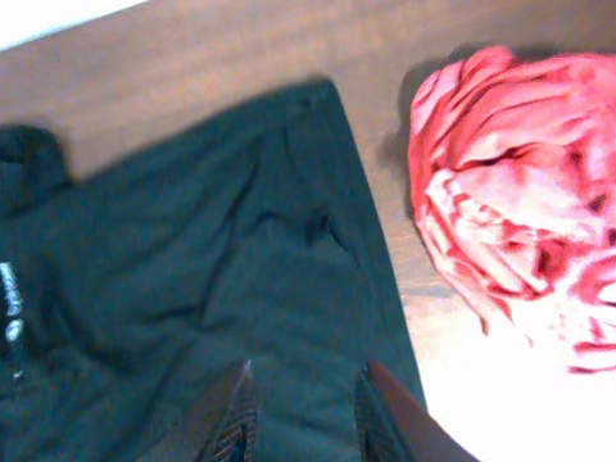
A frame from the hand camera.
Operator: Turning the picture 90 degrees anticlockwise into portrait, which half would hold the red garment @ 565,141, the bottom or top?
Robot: top
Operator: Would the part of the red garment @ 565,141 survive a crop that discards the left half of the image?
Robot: yes
